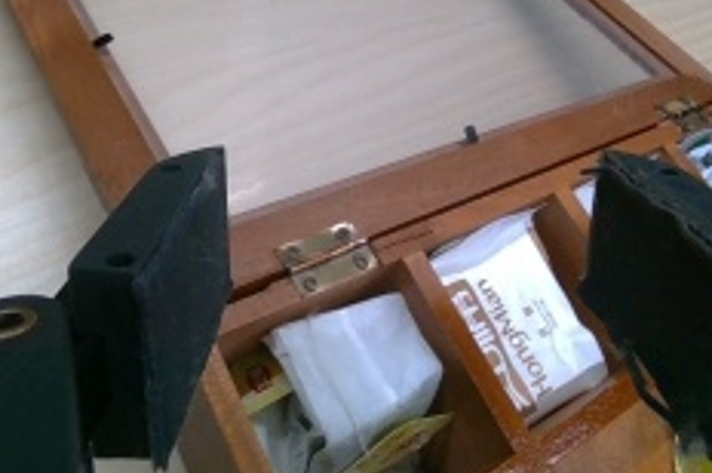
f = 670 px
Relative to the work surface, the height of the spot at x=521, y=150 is 4.8 cm.
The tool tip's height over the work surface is 11.2 cm.
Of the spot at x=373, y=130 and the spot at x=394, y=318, the spot at x=394, y=318 is higher.
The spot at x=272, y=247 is 4.8 cm above the work surface.
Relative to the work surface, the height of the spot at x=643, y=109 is 4.9 cm.
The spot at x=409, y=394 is 4.7 cm above the work surface.
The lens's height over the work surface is 20.1 cm.
